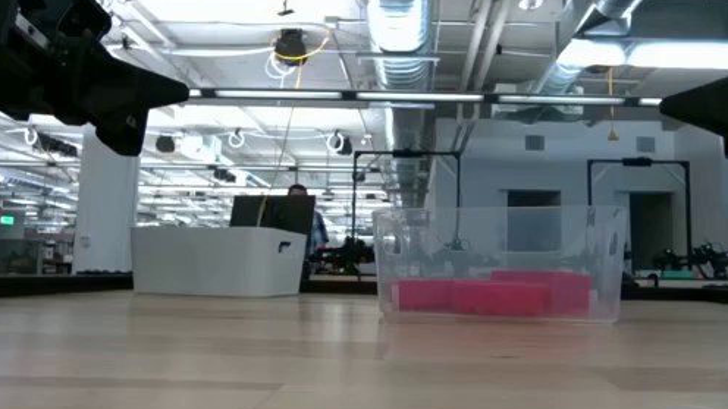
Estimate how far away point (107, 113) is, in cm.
39.8
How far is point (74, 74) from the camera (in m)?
0.359
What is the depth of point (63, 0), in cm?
38.4
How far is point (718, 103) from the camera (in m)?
0.403
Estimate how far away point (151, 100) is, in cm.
39.0
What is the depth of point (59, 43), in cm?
36.4
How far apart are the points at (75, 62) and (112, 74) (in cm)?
2.7
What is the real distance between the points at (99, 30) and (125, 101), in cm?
10.2
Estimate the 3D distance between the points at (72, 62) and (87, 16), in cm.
7.5
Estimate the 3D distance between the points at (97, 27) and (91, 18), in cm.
1.1
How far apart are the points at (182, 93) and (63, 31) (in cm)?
10.7
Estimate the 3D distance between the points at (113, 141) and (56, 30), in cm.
9.9
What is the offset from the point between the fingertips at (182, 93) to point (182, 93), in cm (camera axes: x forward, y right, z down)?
-0.2, 0.1, 0.1
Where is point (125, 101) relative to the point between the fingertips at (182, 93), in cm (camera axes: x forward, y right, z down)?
-2.0, -3.6, 1.2
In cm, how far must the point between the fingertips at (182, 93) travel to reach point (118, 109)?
5.1
